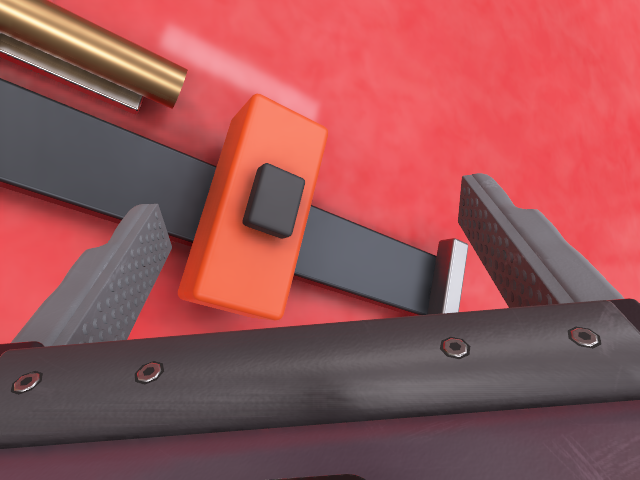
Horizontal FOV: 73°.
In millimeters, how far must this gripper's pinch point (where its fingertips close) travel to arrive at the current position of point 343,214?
232

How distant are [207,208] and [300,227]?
64 mm

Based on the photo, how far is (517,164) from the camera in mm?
525

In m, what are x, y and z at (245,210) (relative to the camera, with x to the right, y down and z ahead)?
(-0.046, -0.018, 0.265)

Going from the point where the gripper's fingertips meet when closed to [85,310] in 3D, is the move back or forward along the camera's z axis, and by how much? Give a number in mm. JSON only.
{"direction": "back", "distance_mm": 55}

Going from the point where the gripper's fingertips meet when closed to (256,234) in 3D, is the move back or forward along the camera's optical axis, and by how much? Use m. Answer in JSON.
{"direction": "forward", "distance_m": 0.107}

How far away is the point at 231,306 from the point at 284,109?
134 millimetres

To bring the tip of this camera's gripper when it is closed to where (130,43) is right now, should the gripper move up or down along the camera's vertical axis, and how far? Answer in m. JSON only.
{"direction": "up", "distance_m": 0.118}

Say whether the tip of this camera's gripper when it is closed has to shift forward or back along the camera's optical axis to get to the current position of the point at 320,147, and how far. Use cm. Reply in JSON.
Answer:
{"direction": "forward", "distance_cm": 13.7}

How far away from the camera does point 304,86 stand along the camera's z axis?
38.8cm

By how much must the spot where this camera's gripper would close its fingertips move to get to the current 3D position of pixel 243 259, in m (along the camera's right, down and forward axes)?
(-0.043, 0.022, 0.101)

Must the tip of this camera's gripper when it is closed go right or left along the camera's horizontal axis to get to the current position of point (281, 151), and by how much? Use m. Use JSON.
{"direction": "left", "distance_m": 0.022}

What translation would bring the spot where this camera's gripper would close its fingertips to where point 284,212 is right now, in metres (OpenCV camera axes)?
(-0.018, -0.006, 0.101)

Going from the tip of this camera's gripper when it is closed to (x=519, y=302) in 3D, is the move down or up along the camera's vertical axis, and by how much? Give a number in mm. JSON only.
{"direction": "down", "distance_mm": 27}

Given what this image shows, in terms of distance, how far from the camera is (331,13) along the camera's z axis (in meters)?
0.412

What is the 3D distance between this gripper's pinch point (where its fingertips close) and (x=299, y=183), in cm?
11.2

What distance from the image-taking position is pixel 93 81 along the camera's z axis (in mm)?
295

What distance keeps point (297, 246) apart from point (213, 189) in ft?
0.231

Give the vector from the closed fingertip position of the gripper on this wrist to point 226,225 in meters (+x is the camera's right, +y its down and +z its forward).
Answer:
(-0.053, 0.002, 0.098)

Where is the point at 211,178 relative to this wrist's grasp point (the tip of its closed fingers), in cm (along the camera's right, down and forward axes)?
(-7.5, -3.4, 15.0)
